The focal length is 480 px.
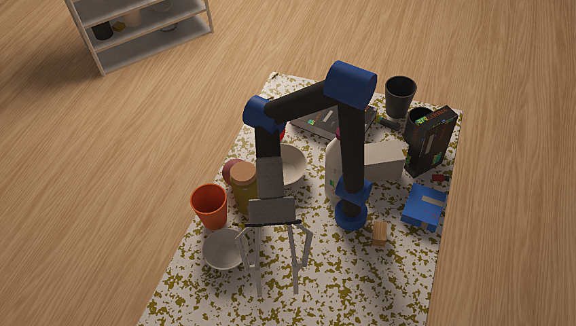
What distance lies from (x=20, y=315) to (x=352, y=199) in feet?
4.622

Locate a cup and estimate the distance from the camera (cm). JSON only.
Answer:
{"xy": [209, 203], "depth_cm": 107.9}

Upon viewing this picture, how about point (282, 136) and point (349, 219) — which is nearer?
point (349, 219)

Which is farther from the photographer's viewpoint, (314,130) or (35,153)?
(35,153)

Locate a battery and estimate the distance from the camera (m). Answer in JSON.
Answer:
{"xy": [387, 123], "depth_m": 1.217}

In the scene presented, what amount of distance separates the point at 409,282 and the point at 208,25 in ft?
6.953

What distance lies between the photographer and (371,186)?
3.198 ft

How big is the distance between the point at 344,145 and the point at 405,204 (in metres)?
0.330

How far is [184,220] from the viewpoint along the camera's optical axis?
192.6 cm

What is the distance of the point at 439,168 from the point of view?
1.144m

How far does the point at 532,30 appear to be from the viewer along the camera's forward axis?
2.546 meters

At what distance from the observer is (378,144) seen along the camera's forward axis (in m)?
1.102

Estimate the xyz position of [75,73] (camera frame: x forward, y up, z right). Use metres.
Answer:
(2.500, 0.471, -1.114)

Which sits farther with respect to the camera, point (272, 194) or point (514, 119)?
point (514, 119)

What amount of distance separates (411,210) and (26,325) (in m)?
1.436

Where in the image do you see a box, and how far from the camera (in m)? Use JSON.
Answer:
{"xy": [383, 161], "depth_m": 1.072}

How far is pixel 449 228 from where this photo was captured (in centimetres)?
185.2

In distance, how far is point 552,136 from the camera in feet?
6.902

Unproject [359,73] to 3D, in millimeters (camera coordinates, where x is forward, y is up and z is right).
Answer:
(658, 123, 99)

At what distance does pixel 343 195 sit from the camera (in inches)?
38.13
